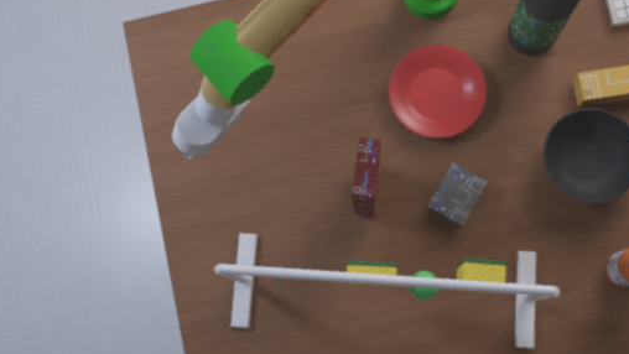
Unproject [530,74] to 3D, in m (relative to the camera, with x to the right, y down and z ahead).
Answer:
(0.385, -0.182, 1.405)

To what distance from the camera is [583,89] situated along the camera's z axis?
1.351m

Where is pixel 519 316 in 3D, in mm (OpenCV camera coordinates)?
(342, 232, 1310)

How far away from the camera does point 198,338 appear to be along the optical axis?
4.446 feet

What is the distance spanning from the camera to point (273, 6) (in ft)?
3.273

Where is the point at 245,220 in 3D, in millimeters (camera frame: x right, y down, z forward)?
(-120, 77, 1391)

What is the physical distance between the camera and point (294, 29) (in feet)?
3.330

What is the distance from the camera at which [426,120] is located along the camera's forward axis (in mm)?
1396

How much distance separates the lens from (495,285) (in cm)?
110.7

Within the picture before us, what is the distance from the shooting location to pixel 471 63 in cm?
139.7

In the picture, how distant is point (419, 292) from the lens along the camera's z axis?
3.770 ft

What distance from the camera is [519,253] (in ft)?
4.368
